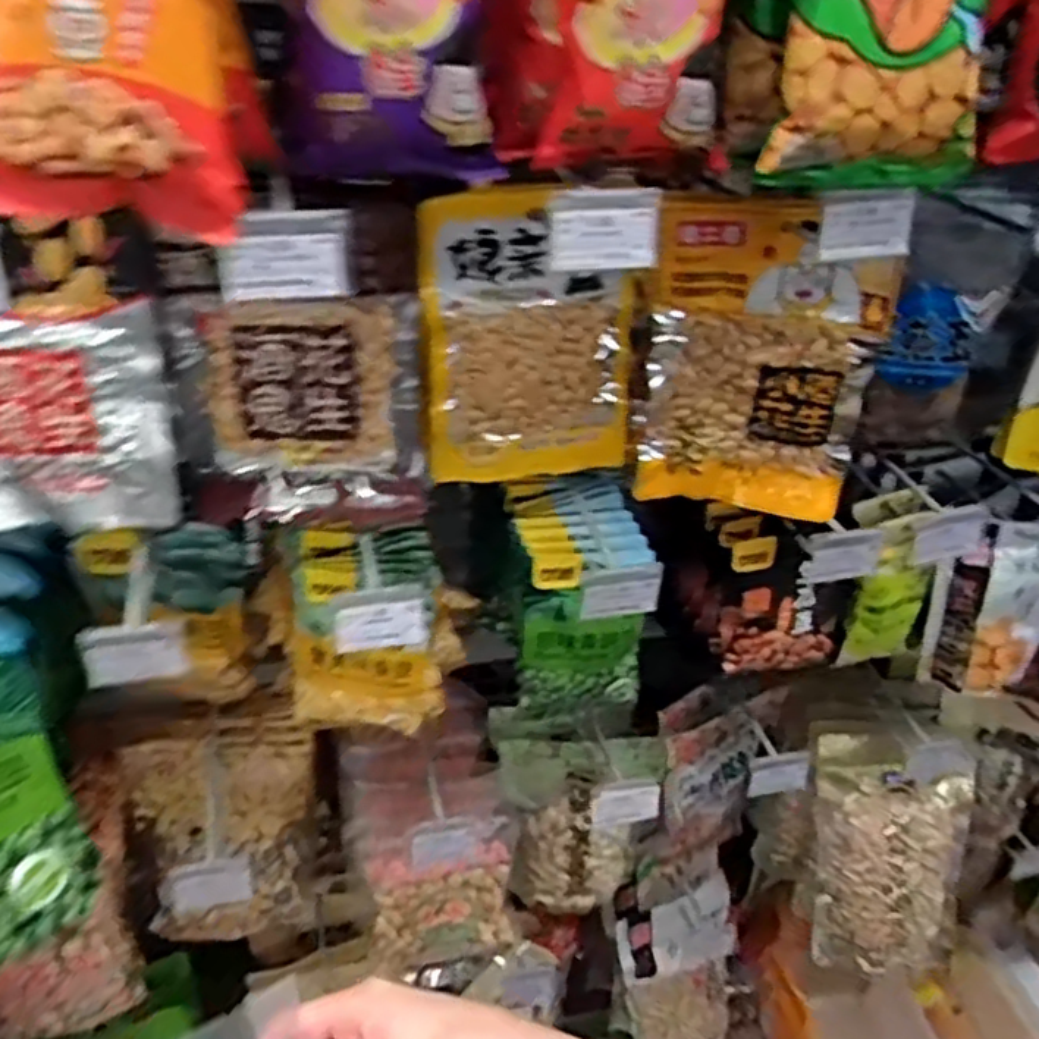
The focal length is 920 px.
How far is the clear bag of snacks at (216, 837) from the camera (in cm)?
94.0
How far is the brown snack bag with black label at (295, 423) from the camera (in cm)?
65.3
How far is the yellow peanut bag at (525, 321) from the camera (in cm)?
67.3
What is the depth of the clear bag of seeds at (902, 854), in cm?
96.4
